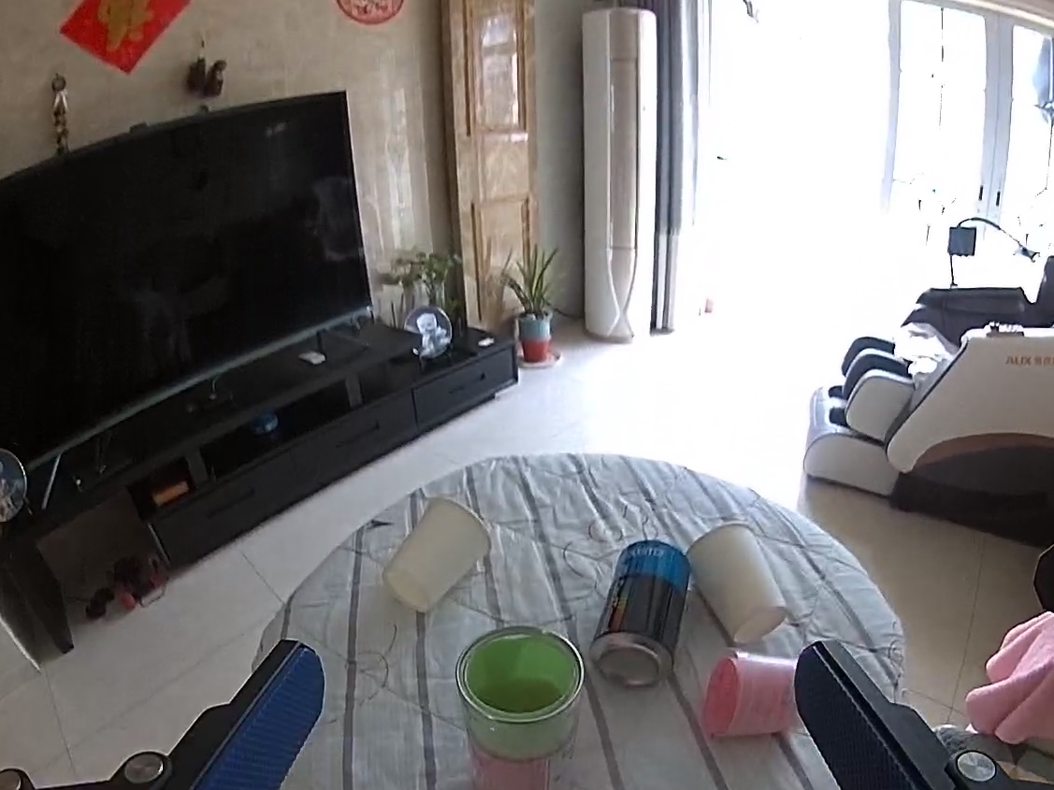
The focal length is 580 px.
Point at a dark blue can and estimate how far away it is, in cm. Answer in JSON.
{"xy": [642, 614], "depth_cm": 42.8}
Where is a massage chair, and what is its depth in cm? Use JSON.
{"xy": [1024, 388], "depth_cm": 126.1}
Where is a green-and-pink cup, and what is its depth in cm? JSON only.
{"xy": [518, 724], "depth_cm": 27.7}
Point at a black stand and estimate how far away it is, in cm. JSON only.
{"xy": [269, 443], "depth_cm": 170.0}
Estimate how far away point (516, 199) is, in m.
2.461
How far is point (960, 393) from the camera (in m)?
1.389
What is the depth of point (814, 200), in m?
2.744
